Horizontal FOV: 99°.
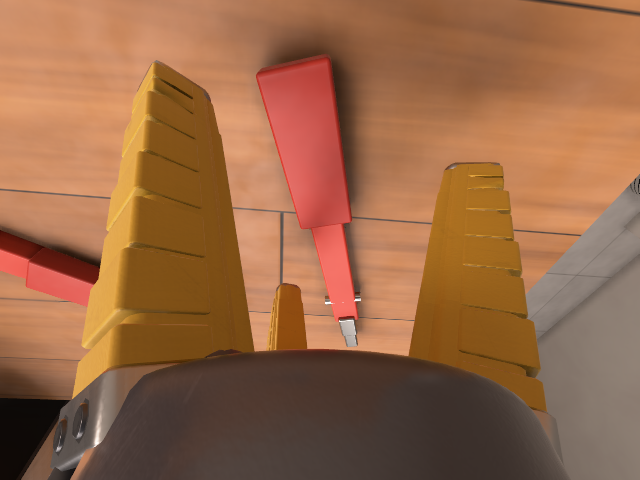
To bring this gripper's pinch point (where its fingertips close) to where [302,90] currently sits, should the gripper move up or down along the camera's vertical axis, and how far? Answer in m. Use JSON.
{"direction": "up", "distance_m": 0.050}

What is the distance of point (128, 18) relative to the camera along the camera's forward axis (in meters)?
0.119

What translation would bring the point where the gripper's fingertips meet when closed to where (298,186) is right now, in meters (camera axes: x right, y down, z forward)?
(-0.010, -0.013, 0.021)

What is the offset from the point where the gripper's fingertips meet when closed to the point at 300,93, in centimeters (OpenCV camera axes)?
(-0.7, -4.9, -1.0)

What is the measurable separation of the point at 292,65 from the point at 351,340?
233 millimetres

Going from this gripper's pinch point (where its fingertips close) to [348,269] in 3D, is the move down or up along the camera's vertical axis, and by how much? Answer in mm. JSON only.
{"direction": "down", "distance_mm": 40}

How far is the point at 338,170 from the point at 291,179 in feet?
0.087

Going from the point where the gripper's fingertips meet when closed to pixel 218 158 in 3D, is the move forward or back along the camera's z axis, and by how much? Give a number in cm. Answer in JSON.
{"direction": "back", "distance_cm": 5.2}

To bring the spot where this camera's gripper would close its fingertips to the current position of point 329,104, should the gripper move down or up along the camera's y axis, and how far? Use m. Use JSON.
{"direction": "up", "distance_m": 0.046}

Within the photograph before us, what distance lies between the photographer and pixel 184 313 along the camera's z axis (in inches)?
1.86

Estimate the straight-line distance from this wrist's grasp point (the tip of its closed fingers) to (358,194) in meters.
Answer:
0.052

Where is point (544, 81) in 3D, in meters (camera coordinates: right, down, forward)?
(0.112, -0.079, 0.136)

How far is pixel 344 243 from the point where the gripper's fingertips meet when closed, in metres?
0.060

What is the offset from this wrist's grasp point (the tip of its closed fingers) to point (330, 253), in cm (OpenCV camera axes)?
(1.0, 2.7, 6.0)

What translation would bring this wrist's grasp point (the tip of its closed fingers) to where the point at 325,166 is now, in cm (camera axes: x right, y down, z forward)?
(0.5, -2.2, 1.3)

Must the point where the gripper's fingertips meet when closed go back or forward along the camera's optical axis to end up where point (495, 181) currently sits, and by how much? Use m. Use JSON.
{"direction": "back", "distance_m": 0.034}

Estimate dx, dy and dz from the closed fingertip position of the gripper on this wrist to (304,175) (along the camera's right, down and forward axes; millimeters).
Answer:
(-6, -18, 16)

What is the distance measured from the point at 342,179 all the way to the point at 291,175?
0.029 m

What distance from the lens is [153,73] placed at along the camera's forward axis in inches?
3.16

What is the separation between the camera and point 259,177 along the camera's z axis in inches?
6.67
